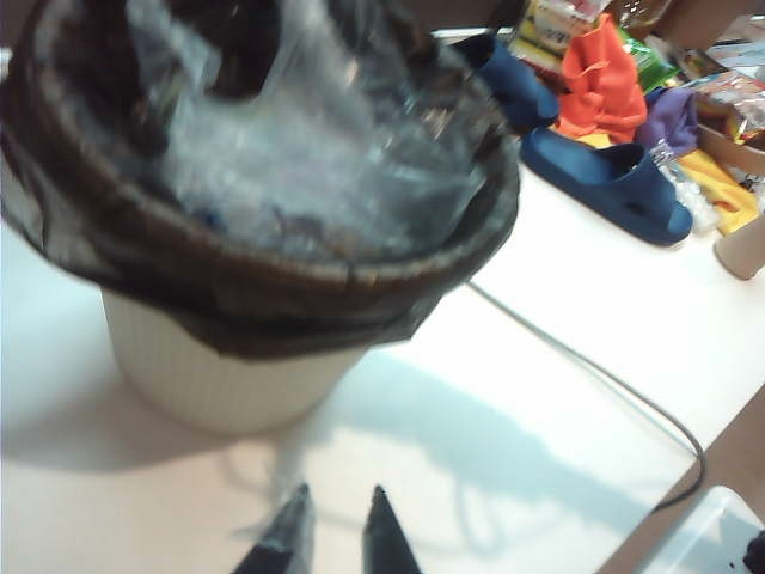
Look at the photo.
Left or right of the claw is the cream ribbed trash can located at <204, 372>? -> left
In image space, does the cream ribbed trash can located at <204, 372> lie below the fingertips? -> no
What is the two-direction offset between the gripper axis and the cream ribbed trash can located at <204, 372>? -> 0.105 m left, then 0.122 m down
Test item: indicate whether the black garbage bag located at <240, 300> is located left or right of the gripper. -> left
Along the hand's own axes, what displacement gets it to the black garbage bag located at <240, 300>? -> 0.054 m left, then 0.032 m down, then 0.126 m forward
